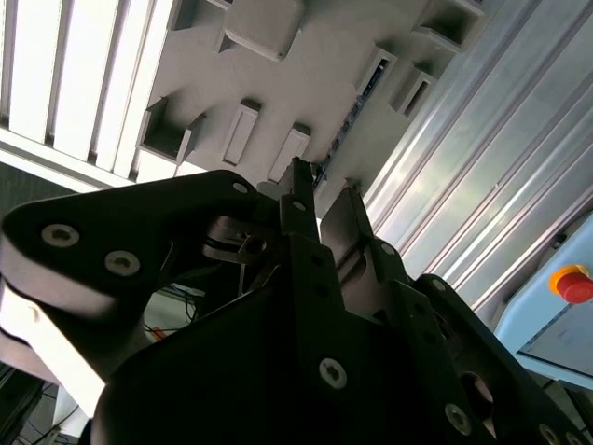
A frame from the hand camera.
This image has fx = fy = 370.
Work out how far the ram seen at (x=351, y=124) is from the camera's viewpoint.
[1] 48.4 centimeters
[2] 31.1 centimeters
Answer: 2
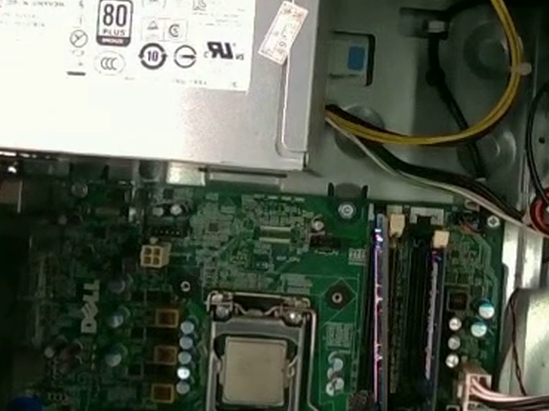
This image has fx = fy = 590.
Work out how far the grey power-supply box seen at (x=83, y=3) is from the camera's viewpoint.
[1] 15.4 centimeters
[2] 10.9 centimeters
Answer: 1
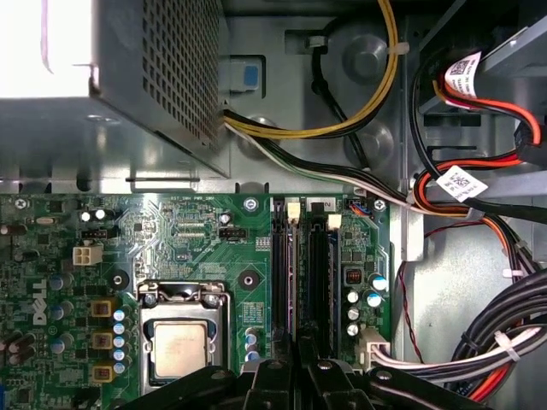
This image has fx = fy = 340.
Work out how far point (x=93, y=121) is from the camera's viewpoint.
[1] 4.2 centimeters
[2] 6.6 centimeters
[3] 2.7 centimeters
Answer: 2
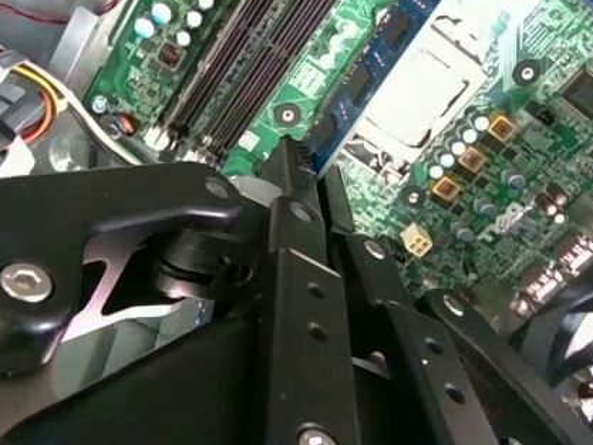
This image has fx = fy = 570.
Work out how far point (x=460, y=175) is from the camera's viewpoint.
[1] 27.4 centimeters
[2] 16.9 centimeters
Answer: 1
